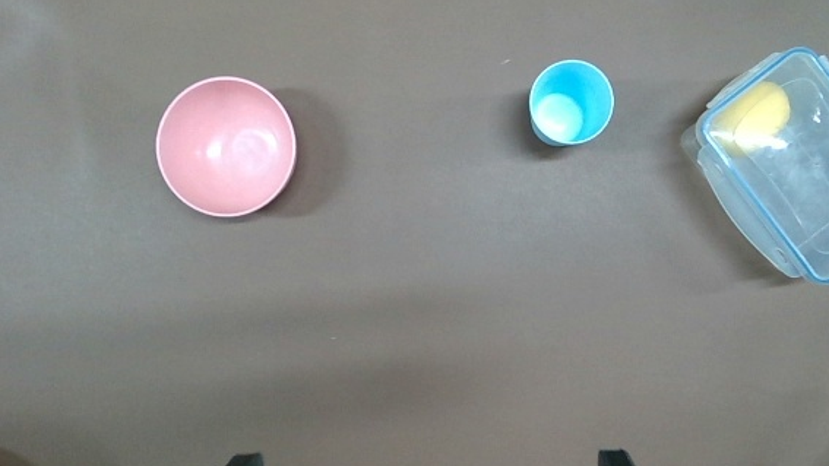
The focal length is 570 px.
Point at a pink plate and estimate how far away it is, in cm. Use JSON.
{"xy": [225, 138], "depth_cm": 58.7}
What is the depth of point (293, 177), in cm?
60.2
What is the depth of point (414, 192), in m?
0.60
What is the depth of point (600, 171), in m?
0.60
